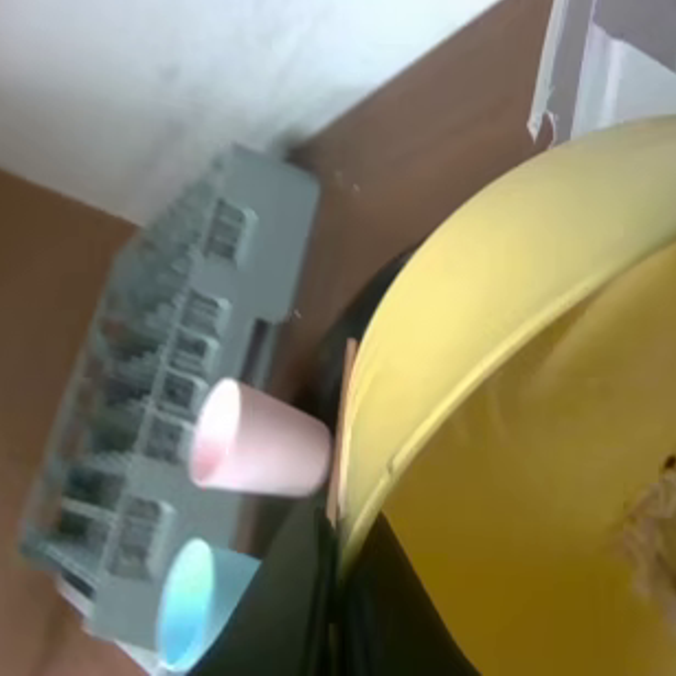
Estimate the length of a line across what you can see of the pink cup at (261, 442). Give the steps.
Real size ≈ 6.5 cm
Edges: (255, 492), (268, 397)
Size in the image = sqrt((268 - 255)^2 + (492 - 397)^2) = 96 px
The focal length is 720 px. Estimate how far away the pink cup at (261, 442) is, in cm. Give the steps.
Distance = focal length * real size / size in the image = 720 * 6.5 / 96 = 48.8 cm
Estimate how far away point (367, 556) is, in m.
0.076
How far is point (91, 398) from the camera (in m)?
1.043
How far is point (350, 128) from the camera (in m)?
0.742
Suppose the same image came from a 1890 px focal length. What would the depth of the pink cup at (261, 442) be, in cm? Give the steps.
Distance = focal length * real size / size in the image = 1890 * 6.5 / 96 = 128.0 cm
